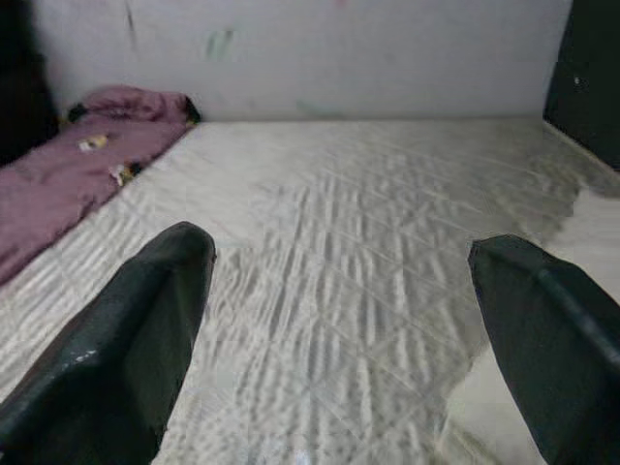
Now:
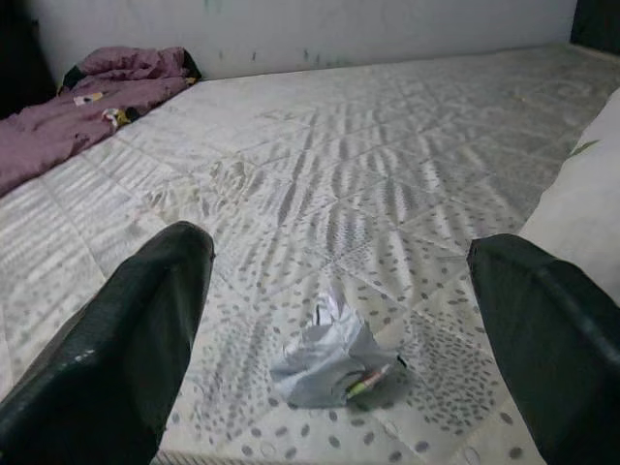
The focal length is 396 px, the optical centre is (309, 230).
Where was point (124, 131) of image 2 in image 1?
[128, 189]
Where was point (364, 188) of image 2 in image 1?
[343, 301]
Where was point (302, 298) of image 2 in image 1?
[285, 430]
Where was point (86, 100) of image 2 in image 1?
[91, 145]
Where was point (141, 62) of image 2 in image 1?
[144, 105]
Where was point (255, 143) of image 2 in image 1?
[250, 227]
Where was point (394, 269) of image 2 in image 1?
[359, 403]
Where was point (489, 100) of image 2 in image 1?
[461, 190]
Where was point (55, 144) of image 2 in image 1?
[65, 207]
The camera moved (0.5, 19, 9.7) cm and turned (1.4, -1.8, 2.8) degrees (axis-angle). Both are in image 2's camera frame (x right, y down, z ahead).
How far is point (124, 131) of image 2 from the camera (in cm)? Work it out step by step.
In image 1: (128, 189)
Lens distortion: small
Corrected for the turn = (128, 189) rotated by (-1.4, 1.8, -2.8) degrees = (142, 208)
Disparity in y = 208 - 131 = 77 px
Pixels from centre = 208 - 230 = -22 px
Depth = (focal length * move down - pixels from centre * move ahead) / disparity = (396 * 19 - (-22) * 9.7) / 77 = (7524 - (-213.4)) / 77 = 7737.4 / 77 = 100.5 cm
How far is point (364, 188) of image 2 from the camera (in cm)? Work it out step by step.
In image 1: (343, 301)
Lens distortion: small
Corrected for the turn = (343, 301) rotated by (-1.4, 1.8, -2.8) degrees = (359, 309)
Disparity in y = 309 - 188 = 121 px
Pixels from centre = 309 - 230 = 79 px
Depth = (focal length * move down - pixels from centre * move ahead) / disparity = (396 * 19 - 79 * 9.7) / 121 = (7524 - 766.3) / 121 = 6757.7 / 121 = 55.8 cm
